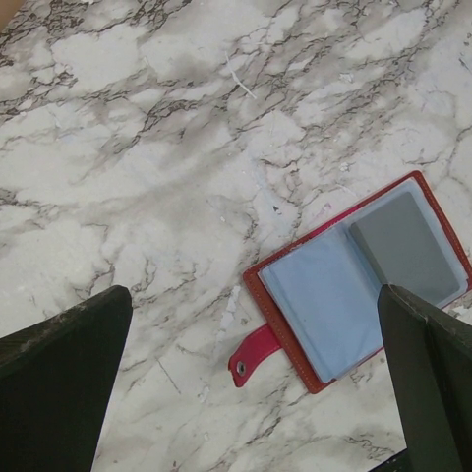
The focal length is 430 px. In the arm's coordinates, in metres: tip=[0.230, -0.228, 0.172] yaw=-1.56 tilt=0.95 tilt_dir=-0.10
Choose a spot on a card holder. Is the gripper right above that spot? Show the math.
Card holder: at (362, 280)
Going straight down, the gripper lands at: (230, 282)
Offset right in the picture: about 0.095 m
Offset up in the picture: about 0.001 m
Picture right, in the arm's axes = (cos(yaw), sin(yaw)) = (cos(-1.56), sin(-1.56)) = (0.011, -1.000)
Picture up, in the arm's axes = (-sin(yaw), cos(yaw)) = (1.000, 0.011)
Move = offset right * picture right + offset up * picture up = 0.095 * (0.011, -1.000) + 0.001 * (1.000, 0.011) = (0.002, -0.095) m
New position = tip + move = (0.230, -0.228) + (0.002, -0.095) = (0.232, -0.323) m
Distance to move = sqrt(0.002^2 + (-0.095)^2) = 0.095 m
Lined up (within 0.02 m)? 0.095 >= 0.02, so no
